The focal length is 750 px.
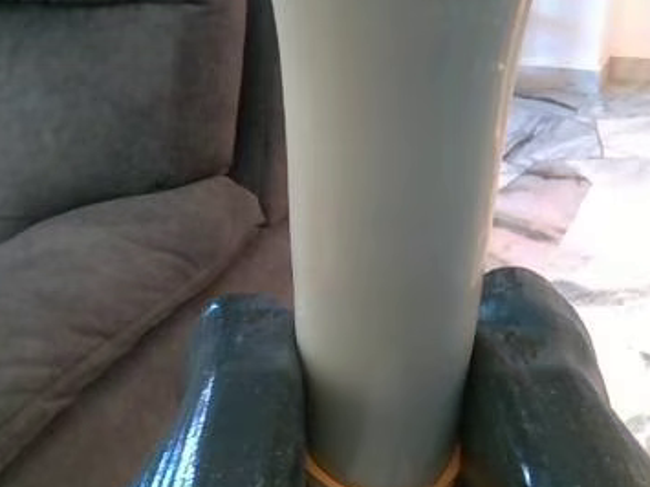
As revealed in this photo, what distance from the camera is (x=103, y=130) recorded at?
2.540ft

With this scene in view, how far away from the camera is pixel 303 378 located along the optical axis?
8.2 centimetres

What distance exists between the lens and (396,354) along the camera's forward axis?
0.249 feet

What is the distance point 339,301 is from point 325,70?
0.023m

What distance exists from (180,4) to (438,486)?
28.81 inches

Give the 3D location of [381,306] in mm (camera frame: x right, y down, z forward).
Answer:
(6, 6, 74)

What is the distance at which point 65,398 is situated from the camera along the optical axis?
1.951 feet

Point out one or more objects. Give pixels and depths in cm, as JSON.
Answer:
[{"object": "handle", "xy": [376, 237], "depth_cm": 7.1}]

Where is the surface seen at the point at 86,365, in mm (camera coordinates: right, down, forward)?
(-196, 100, 612)

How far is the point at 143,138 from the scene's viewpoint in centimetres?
77.4

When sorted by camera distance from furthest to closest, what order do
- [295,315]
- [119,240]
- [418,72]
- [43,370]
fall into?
[119,240] → [43,370] → [295,315] → [418,72]

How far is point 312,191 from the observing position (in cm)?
7.2

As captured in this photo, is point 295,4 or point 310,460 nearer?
point 295,4

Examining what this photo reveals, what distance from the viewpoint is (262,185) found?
34.17 inches

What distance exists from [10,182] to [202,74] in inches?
9.67

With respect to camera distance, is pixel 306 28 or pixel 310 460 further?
pixel 310 460

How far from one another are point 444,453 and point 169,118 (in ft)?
2.376

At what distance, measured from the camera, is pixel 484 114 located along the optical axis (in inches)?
2.71
